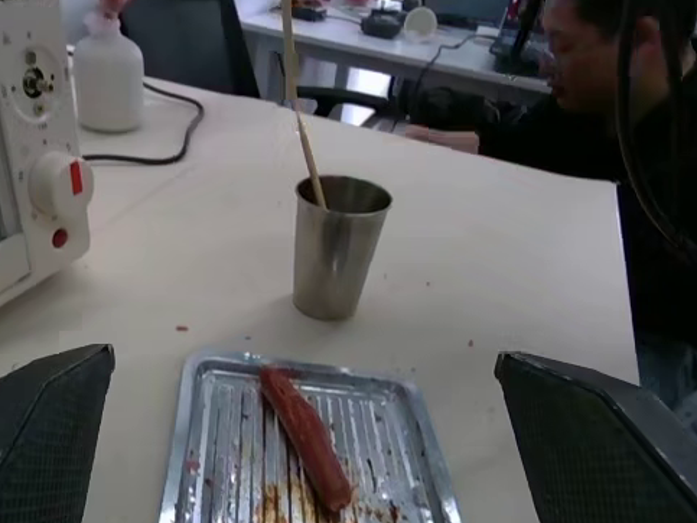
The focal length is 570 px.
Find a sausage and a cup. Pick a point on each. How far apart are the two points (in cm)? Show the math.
Sausage: at (300, 421), depth ≈ 29.1 cm
Cup: at (335, 237), depth ≈ 34.6 cm
Gap across the image ≈ 10.6 cm
Depth gap = 34.6 - 29.1 = 5.5 cm
Straight-line distance = sqrt(gap across the image^2 + depth gap^2) = sqrt(10.6^2 + 5.5^2) = 11.9 cm
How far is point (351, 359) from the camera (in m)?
0.362
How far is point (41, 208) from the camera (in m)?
0.327
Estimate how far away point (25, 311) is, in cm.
36.9
